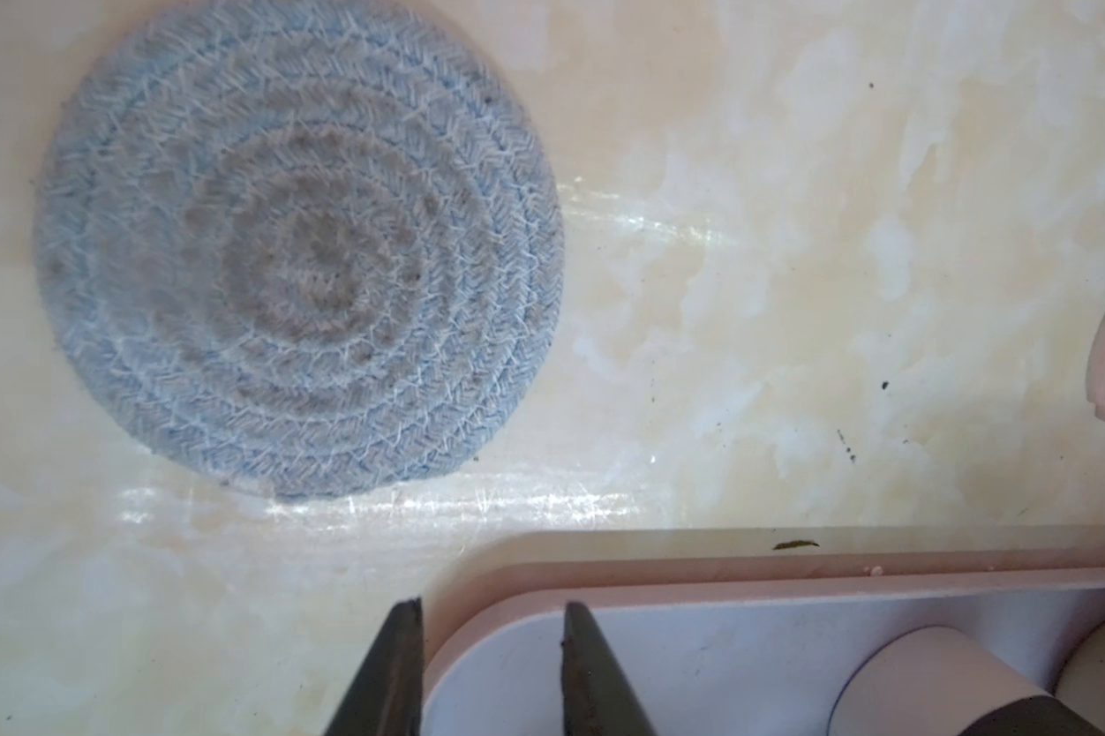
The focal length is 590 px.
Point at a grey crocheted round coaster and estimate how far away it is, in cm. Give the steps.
Position in the image: (300, 227)
Endpoints: (44, 167), (558, 309)
Size in pixels = sqrt((558 - 44)^2 + (309 - 167)^2) = 533 px
Real size: about 11.1 cm
Distance = focal length * real size / size in pixels = 590 * 11.1 / 533 = 12.3 cm
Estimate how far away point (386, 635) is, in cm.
8.4
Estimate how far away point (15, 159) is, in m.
0.112
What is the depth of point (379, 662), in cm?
7.8
